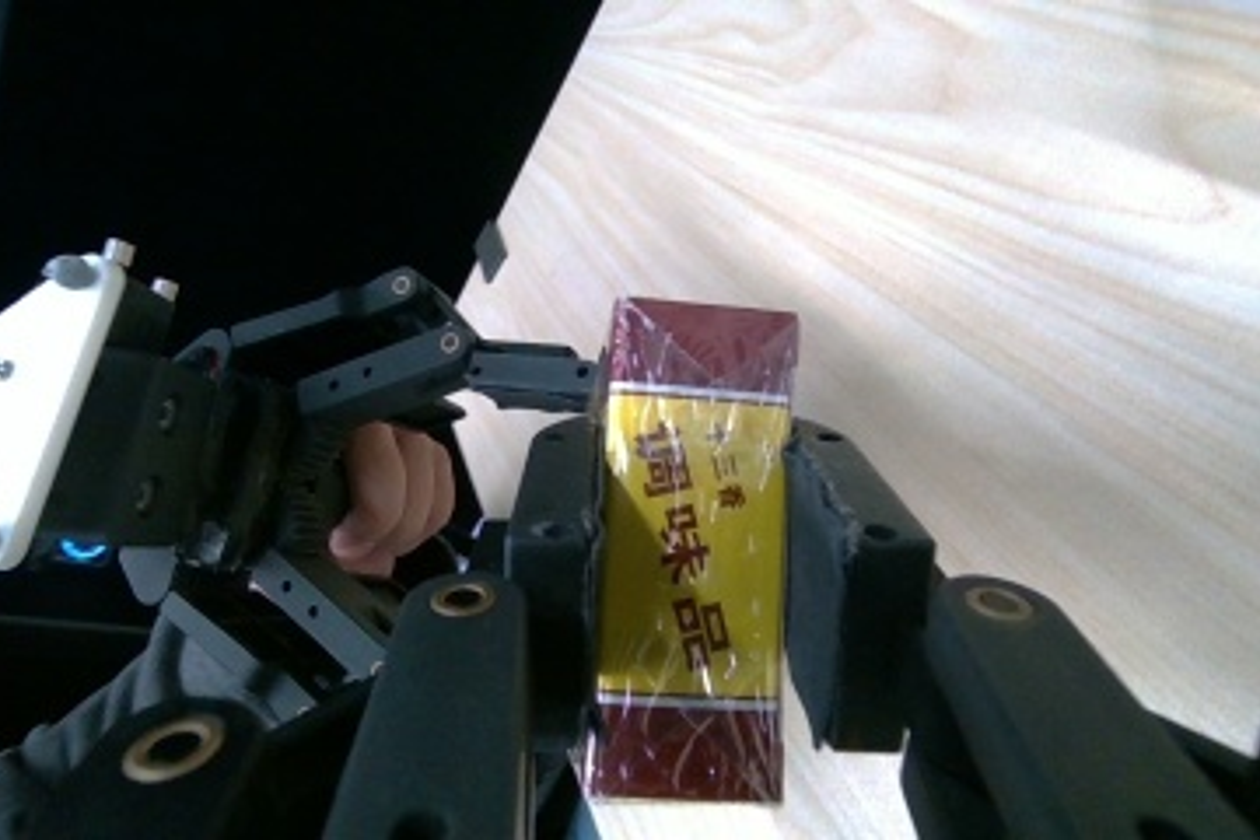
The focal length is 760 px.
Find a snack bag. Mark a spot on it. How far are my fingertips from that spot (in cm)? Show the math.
Where the fingertips would meet: pixel (668, 464), depth ≈ 11.2 cm
Snack bag: pixel (698, 372), depth ≈ 9.7 cm
Forward = object depth - fingertip depth = 9.7 - 11.2 = -1.5 cm
Right of the fingertips ≈ 0.3 cm
Down from the fingertips ≈ -1.3 cm
Distance = sqrt(forward^2 + right^2 + down^2) = sqrt((-1.5)^2 + 0.3^2 + (-1.3)^2) = 2.0 cm
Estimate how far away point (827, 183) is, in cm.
23.7
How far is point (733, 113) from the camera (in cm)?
28.9
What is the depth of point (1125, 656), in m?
0.142
